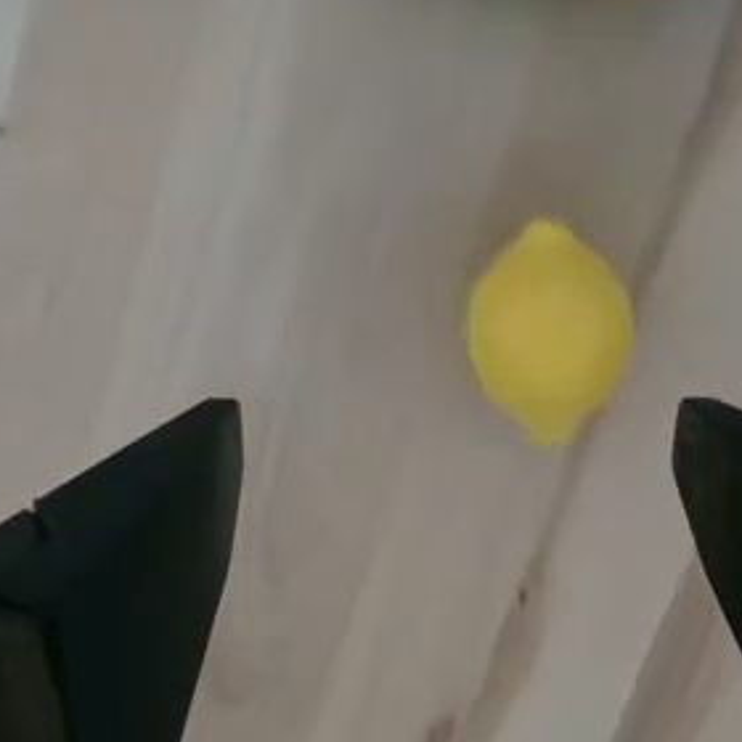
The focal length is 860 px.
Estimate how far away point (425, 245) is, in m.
0.247
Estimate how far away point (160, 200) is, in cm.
24.6
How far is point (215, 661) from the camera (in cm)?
27.4
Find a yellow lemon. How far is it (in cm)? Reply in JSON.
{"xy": [549, 329], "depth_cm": 21.2}
